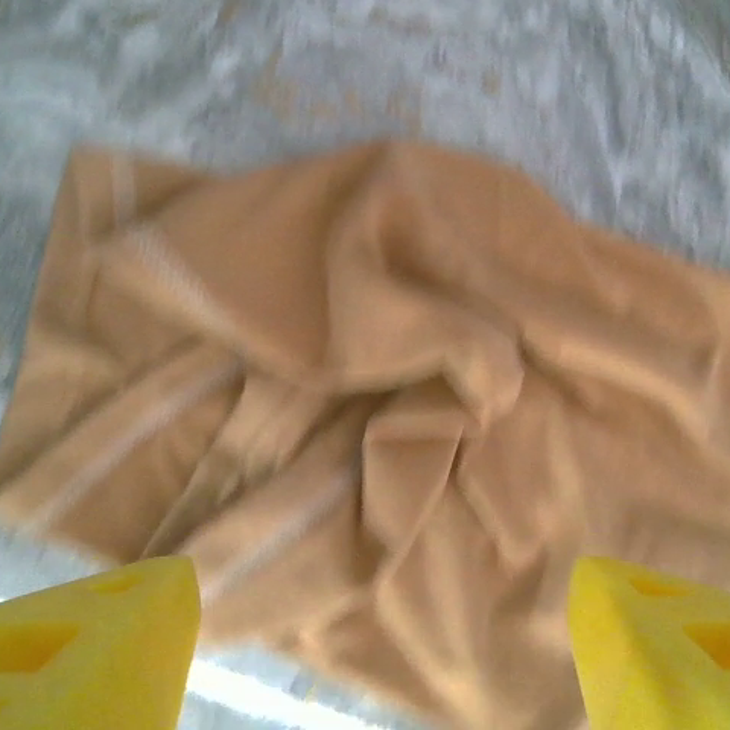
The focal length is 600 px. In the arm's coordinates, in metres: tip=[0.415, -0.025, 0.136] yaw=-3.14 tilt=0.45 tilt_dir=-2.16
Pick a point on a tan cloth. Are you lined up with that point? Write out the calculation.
Tan cloth: pixel (355, 379)
Spot straight below the gripper: (299, 450)
Error right in the picture ≈ 0.015 m
Error up in the picture ≈ 0.024 m
Picture right, in the arm's axes = (cos(yaw), sin(yaw)) = (cos(-3.14), sin(-3.14)) = (-1.000, -0.002)
Picture up, in the arm's axes = (-sin(yaw), cos(yaw)) = (0.002, -1.000)
Move = error right · picture right + error up · picture up = 0.015 · (-1.000, -0.002) + 0.024 · (0.002, -1.000) = (-0.015, -0.024) m
Goal = tip + move = (0.415, -0.025) + (-0.015, -0.024) = (0.400, -0.049) m
Distance to move = √((-0.015)² + (-0.024)²) = 0.028 m
Lined up (within 0.02 m)? 0.028 ≥ 0.02, so no
